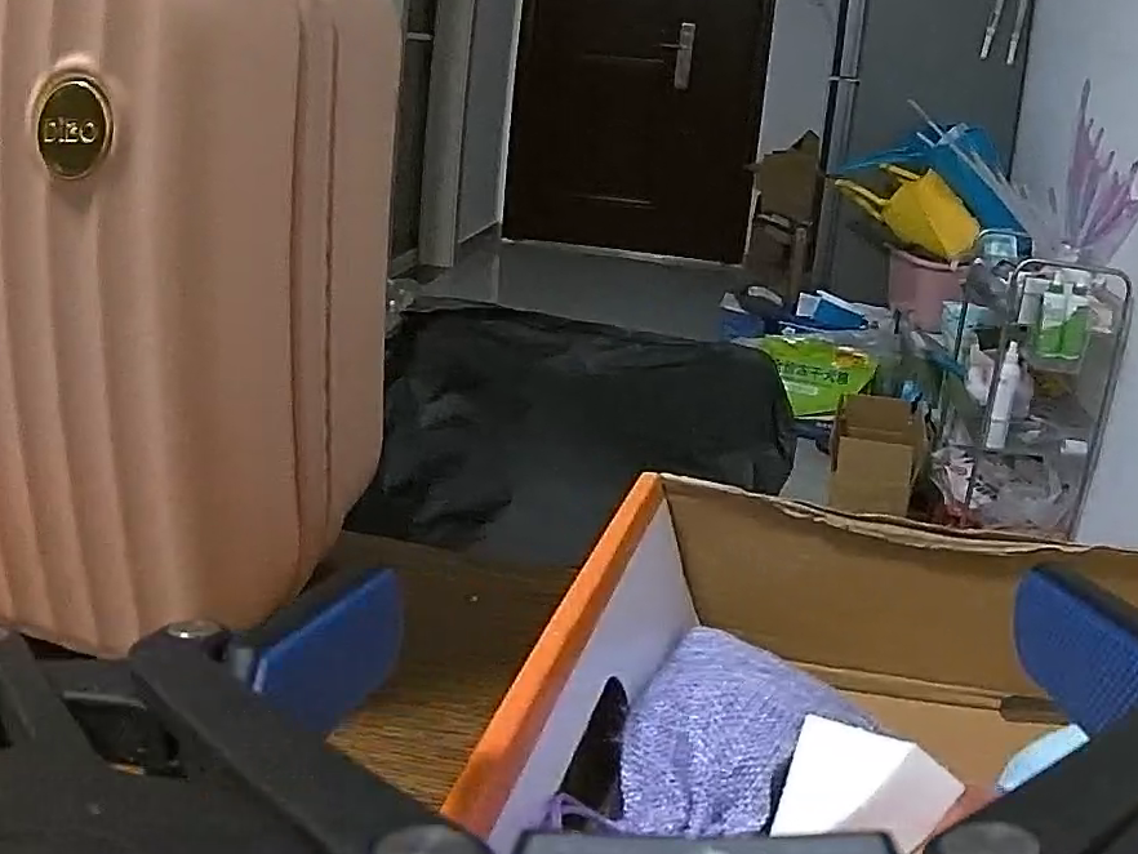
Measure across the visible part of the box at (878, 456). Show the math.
Real span ≈ 19.7 cm
Endpoints: (829, 452), (925, 460)
Apparent span = √((925 − 829)² + (460 − 452)²) = 96 px
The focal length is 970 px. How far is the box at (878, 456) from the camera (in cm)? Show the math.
Distance = focal length × real span ÷ apparent span = 970 × 19.7 ÷ 96 = 199.1 cm
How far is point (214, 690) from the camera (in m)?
0.079
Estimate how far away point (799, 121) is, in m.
4.495
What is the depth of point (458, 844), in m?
0.061
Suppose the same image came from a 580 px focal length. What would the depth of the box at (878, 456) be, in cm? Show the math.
Distance = focal length × real span ÷ apparent span = 580 × 19.7 ÷ 96 = 119.0 cm
